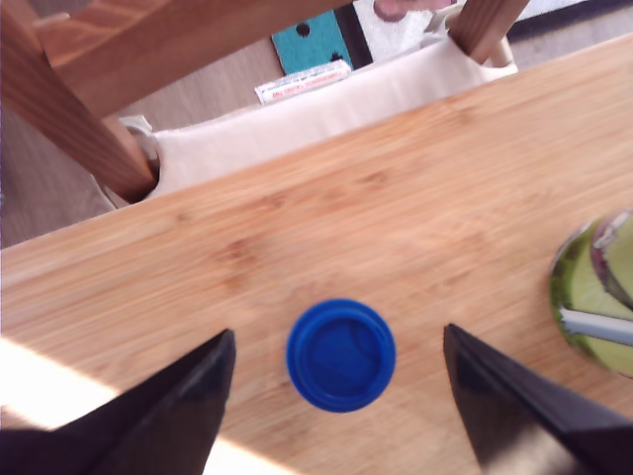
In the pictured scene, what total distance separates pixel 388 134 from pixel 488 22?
215mm

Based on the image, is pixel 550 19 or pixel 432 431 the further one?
pixel 550 19

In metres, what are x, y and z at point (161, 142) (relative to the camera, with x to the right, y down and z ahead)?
(-0.117, -0.069, 0.331)

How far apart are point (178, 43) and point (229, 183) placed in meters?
0.083

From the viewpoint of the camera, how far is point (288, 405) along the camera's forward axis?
185mm

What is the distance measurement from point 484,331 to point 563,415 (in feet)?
0.401

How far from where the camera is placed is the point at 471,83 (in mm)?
383

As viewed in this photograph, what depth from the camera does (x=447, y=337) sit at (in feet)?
0.412

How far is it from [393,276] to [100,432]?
0.456 feet

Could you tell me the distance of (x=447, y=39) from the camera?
0.386m

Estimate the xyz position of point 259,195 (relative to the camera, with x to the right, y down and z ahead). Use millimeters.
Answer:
(-26, -17, 191)

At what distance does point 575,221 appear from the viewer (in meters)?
0.210

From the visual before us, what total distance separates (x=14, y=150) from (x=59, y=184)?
0.102 metres

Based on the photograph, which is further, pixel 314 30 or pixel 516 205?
pixel 314 30

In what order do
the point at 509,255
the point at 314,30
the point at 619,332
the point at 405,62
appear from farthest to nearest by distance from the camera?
the point at 314,30 → the point at 405,62 → the point at 509,255 → the point at 619,332

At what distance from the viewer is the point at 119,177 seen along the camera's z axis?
30.2cm

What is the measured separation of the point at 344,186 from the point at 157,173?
188mm

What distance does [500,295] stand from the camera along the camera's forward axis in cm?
20.1

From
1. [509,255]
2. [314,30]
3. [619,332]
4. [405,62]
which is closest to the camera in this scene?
[619,332]

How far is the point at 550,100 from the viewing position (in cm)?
21.4

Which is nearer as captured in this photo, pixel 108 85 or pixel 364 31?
pixel 108 85

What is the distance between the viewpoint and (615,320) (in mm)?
161

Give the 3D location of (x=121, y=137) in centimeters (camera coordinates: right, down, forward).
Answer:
(-12.2, -6.1, 27.5)
